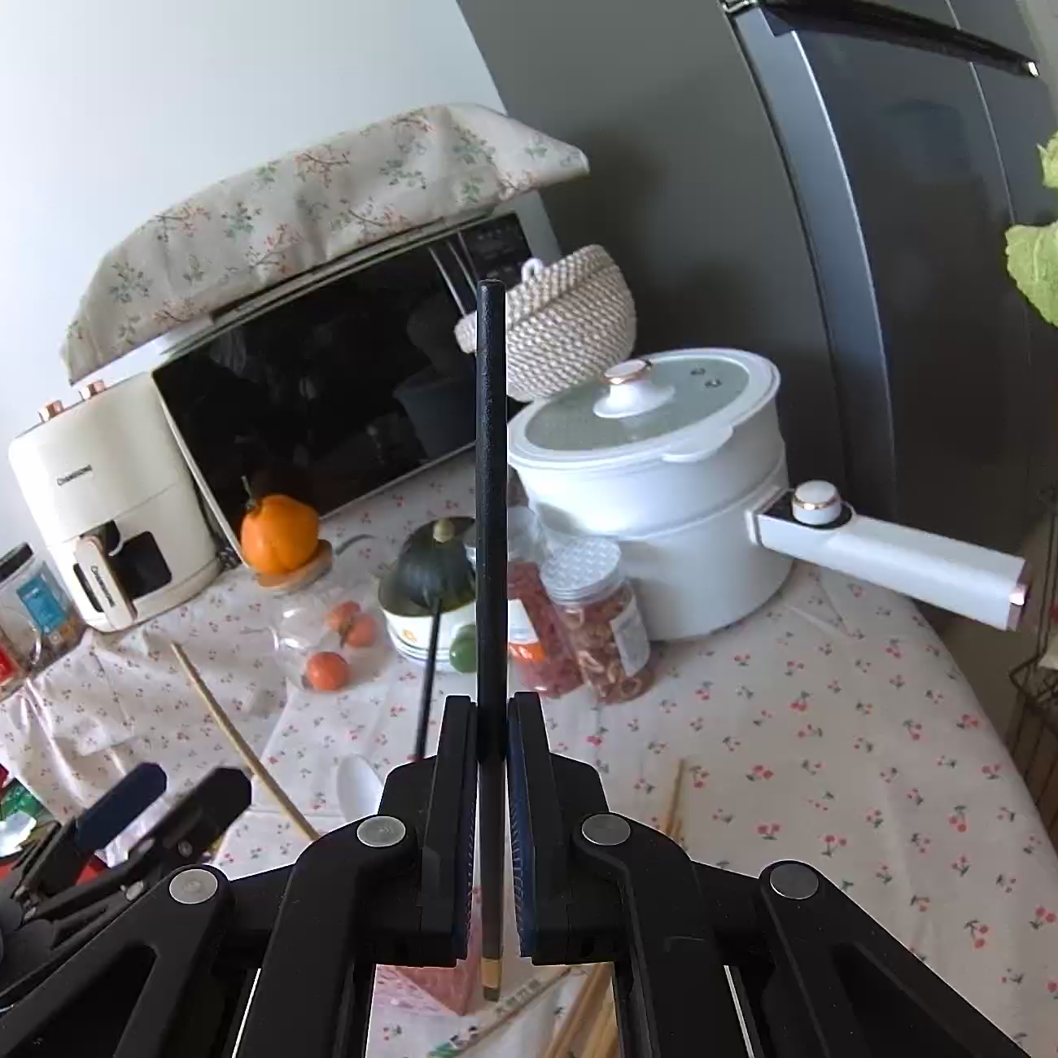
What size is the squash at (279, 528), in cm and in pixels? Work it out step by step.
Real span ≈ 7.7 cm
Edges: (279, 495), (279, 575)
Span in pixels = 575 − 495 = 80 px
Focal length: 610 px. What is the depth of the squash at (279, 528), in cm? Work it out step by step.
Depth = focal length × real span / span in pixels = 610 × 7.7 / 80 = 58.7 cm
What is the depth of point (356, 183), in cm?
54.4
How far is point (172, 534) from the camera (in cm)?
69.1
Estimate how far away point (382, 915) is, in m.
0.068
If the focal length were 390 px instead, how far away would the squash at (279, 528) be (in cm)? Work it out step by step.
Depth = focal length × real span / span in pixels = 390 × 7.7 / 80 = 37.5 cm
